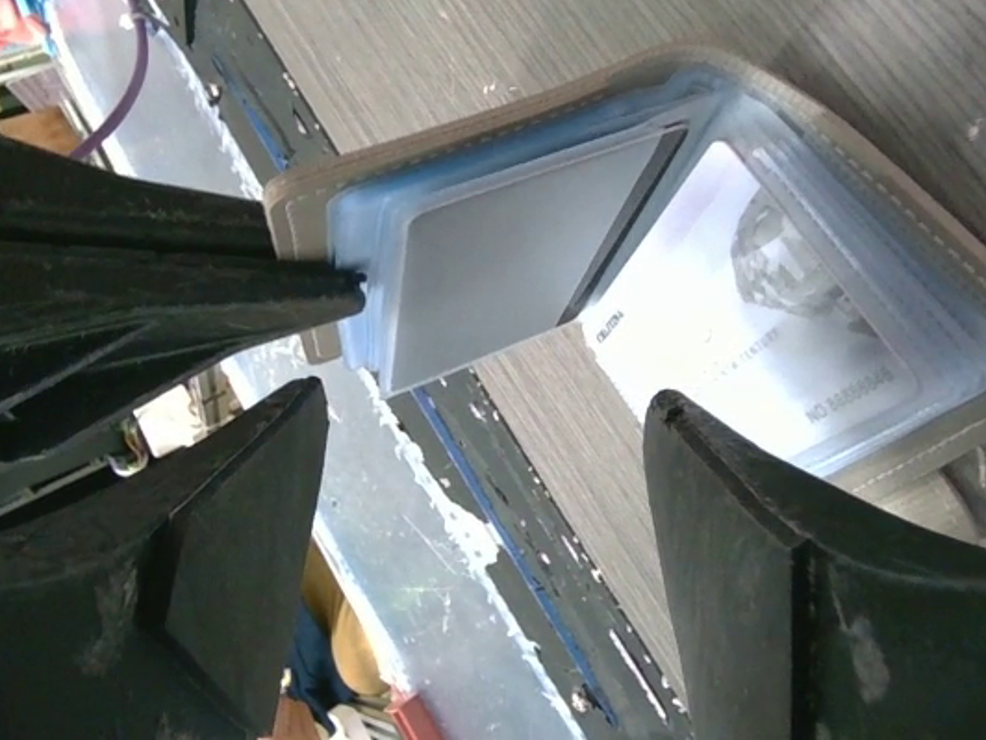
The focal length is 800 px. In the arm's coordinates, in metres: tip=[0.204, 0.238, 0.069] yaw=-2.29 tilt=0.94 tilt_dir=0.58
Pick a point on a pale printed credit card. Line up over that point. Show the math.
Pale printed credit card: at (779, 314)
Where the gripper would land: (684, 294)
Gap right in the image ≈ 0.023 m
Gap up in the image ≈ 0.008 m (as if seen from straight overhead; perspective puts the point's pixel below the landing spot)
Image right, in the arm's axes = (cos(yaw), sin(yaw)) = (cos(-2.29), sin(-2.29)) = (-0.659, -0.752)
Image up, in the arm's axes = (-sin(yaw), cos(yaw)) = (0.752, -0.659)
Move = gap right · image right + gap up · image up = 0.023 · (-0.659, -0.752) + 0.008 · (0.752, -0.659) = (-0.009, -0.023) m
Target = tip + move = (0.204, 0.238) + (-0.009, -0.023) = (0.195, 0.215) m
Distance to move = √((-0.009)² + (-0.023)²) = 0.025 m
Already lined up (within 0.02 m)? 0.025 ≥ 0.02, so no
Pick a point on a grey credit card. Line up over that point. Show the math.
Grey credit card: at (521, 249)
Where the gripper would land: (684, 294)
Gap right in the image ≈ -0.014 m
Gap up in the image ≈ 0.018 m
Image right, in the arm's axes = (cos(yaw), sin(yaw)) = (cos(-2.29), sin(-2.29)) = (-0.659, -0.752)
Image up, in the arm's axes = (-sin(yaw), cos(yaw)) = (0.752, -0.659)
Move = gap right · image right + gap up · image up = -0.014 · (-0.659, -0.752) + 0.018 · (0.752, -0.659) = (0.023, -0.001) m
Target = tip + move = (0.204, 0.238) + (0.023, -0.001) = (0.227, 0.237) m
Distance to move = √(0.023² + (-0.001)²) = 0.023 m
Already lined up (within 0.02 m)? 0.023 ≥ 0.02, so no
